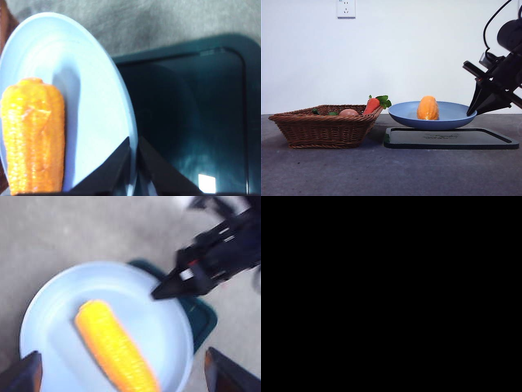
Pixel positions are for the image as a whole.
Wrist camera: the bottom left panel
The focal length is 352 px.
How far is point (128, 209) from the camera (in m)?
0.645
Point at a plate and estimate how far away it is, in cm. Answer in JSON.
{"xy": [58, 344], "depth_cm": 46.1}
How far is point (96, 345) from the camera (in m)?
0.427
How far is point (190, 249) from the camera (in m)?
0.428
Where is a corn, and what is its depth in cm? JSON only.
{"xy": [116, 354], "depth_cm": 41.8}
